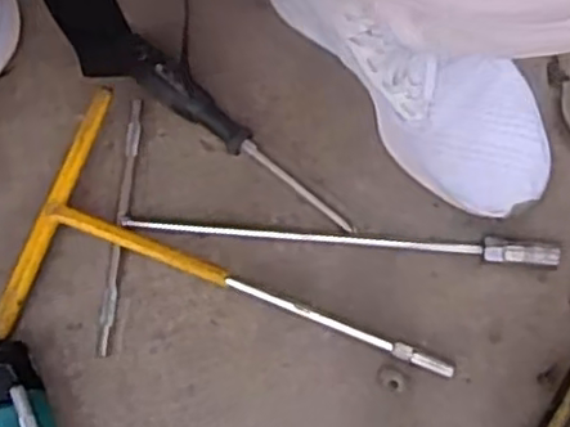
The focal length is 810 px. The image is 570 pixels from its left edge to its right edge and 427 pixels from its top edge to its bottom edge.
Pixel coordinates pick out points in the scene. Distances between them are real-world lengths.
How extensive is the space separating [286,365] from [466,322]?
122mm

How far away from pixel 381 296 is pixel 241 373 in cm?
10.6

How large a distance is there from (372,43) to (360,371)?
0.211m

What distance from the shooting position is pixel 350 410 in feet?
1.707

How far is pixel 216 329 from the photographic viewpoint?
0.536 m

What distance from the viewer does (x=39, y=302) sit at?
0.536 meters

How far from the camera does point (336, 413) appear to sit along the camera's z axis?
52.0cm

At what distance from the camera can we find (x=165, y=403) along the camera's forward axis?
20.32 inches

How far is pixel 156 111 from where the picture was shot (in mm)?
583

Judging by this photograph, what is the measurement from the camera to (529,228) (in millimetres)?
564

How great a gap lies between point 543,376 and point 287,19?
0.310m

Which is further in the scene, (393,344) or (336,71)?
(336,71)

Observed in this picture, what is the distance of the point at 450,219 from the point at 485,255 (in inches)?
1.45

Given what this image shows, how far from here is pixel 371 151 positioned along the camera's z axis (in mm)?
585

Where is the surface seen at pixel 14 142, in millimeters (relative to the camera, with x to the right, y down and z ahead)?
(-190, -50, 569)

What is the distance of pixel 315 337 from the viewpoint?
53.5cm

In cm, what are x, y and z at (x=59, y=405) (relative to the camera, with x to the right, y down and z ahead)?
(-14.2, 12.2, 51.2)

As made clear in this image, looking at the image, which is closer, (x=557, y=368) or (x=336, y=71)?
(x=557, y=368)

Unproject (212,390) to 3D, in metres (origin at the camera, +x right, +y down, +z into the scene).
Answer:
(-0.046, 0.114, 0.524)

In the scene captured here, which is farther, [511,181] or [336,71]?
[336,71]

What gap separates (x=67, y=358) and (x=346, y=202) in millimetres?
214
